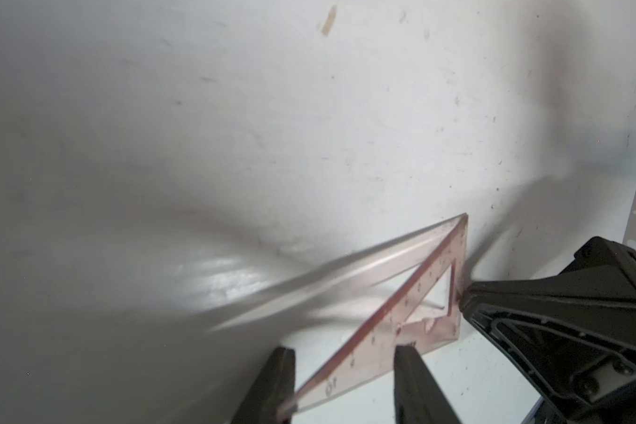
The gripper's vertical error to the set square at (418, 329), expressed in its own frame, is 0.035 m down.
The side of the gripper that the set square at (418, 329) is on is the right.
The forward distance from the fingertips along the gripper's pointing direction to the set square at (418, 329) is 0.039 m.
